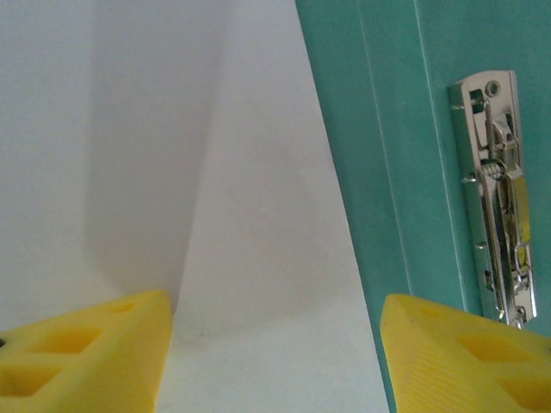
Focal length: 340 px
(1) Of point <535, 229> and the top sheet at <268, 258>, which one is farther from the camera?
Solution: Point <535, 229>, by depth.
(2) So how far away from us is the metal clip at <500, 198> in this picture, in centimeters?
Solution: Its depth is about 11.4 cm.
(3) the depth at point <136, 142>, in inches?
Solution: 3.4 in or so.
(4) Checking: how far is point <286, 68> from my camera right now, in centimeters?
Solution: The depth is 9.5 cm.
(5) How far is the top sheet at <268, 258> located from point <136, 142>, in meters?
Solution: Around 0.048 m, point to point.
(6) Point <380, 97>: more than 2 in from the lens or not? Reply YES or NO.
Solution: YES.
